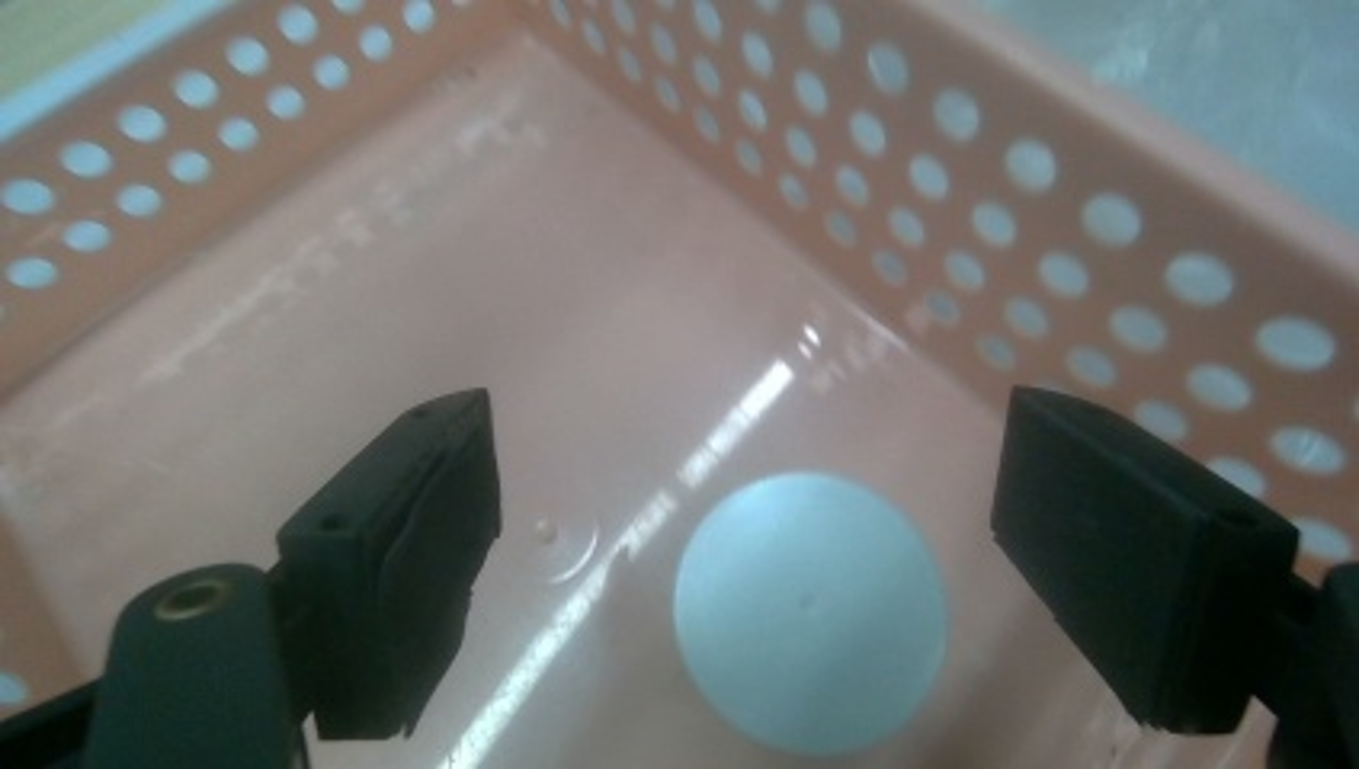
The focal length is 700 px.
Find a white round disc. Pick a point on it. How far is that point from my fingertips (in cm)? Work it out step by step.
Where the fingertips would meet: at (739, 431), depth ~ 11.4 cm
White round disc: at (809, 613), depth ~ 10.2 cm
Ahead = object depth - fingertip depth = 10.2 - 11.4 = -1.2 cm
Right of the fingertips ~ 0.9 cm
Down from the fingertips ~ 2.6 cm
Total distance = sqrt(ahead**2 + right**2 + down**2) = sqrt((-1.2)**2 + 0.9**2 + 2.6**2) = 3.0 cm
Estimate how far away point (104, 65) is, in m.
0.161
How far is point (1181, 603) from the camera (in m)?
0.062
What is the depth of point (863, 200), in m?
0.150
